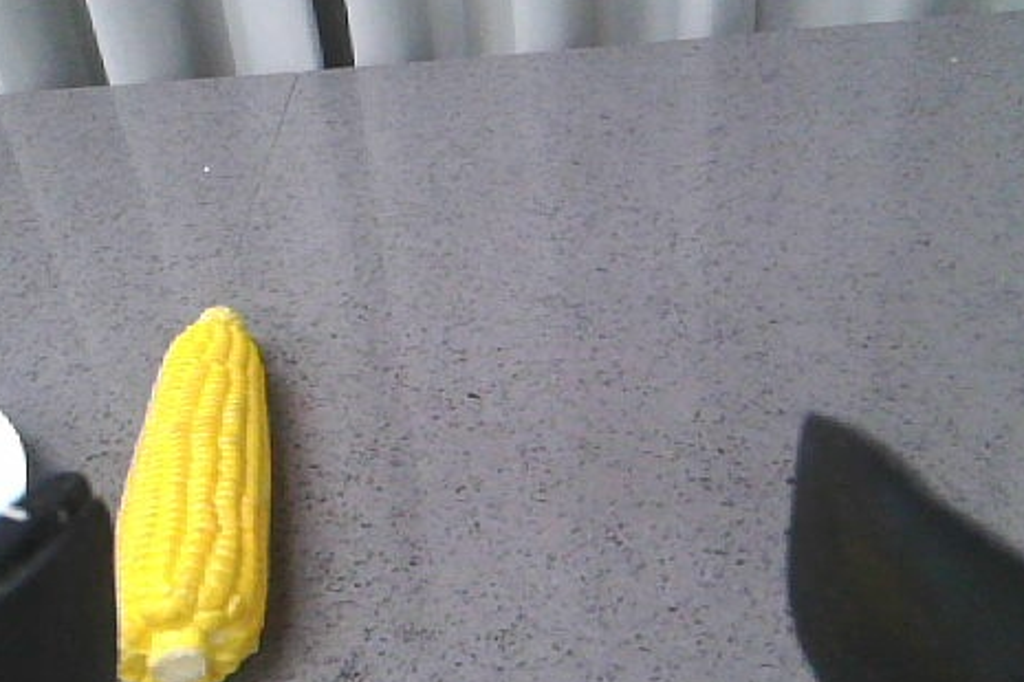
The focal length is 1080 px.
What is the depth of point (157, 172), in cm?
64.8
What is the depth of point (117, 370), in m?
0.486
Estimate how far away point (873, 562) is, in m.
0.098
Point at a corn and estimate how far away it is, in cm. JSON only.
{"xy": [192, 518], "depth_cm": 34.1}
